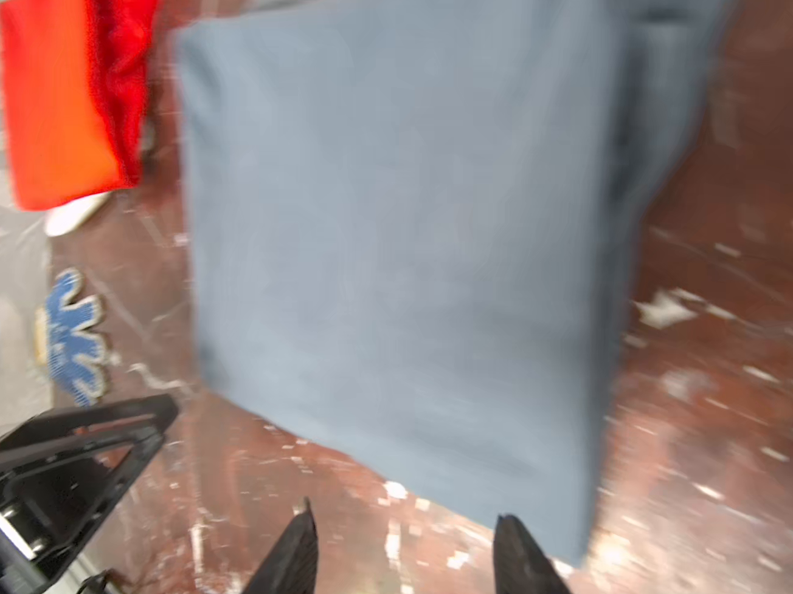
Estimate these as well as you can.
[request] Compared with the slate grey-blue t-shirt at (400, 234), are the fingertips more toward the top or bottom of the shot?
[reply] bottom
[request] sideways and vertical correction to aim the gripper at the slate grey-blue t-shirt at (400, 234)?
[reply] right 0.2 cm, up 2.9 cm
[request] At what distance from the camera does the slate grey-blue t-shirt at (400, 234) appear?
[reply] 18.4 cm
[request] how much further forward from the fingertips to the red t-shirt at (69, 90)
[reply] 31.8 cm
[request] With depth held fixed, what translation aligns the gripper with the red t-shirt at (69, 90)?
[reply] left 27.0 cm, up 7.9 cm
